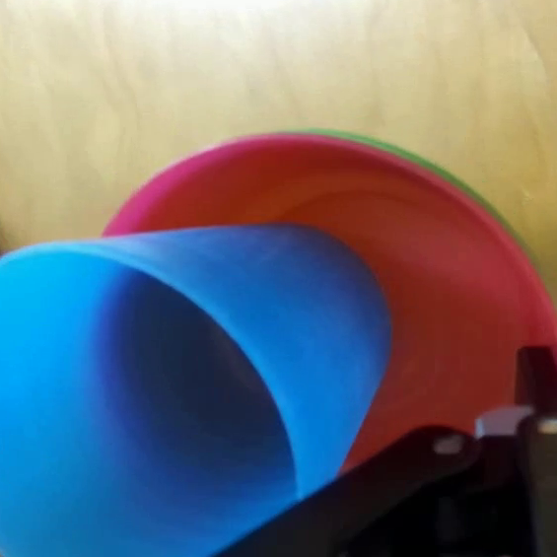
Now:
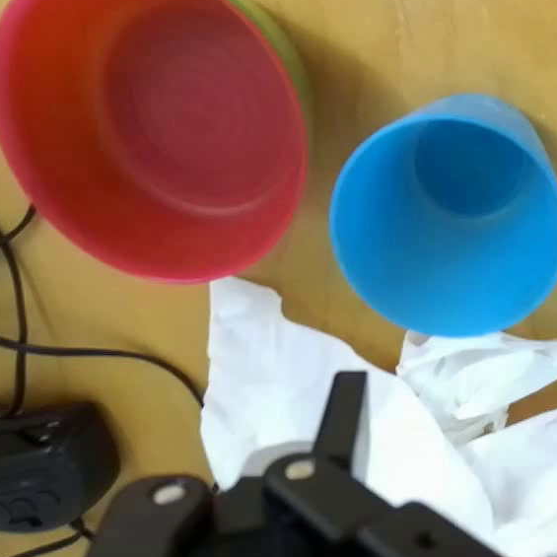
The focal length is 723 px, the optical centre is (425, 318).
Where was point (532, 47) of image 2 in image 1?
out of view
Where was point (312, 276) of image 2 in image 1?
out of view
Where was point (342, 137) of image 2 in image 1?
out of view
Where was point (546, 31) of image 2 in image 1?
out of view
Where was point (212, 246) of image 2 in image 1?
hidden
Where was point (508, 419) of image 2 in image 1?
out of view
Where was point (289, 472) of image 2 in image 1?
on the gripper
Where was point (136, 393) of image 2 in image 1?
out of view
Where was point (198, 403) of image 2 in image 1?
out of view
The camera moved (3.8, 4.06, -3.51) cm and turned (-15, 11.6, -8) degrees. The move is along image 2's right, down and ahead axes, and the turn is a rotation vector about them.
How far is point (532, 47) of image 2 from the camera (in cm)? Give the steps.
Match in image 1: out of view, so can't triangulate
Depth: about 28.1 cm
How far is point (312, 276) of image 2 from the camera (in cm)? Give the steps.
Match in image 1: out of view, so can't triangulate
Depth: about 34.5 cm
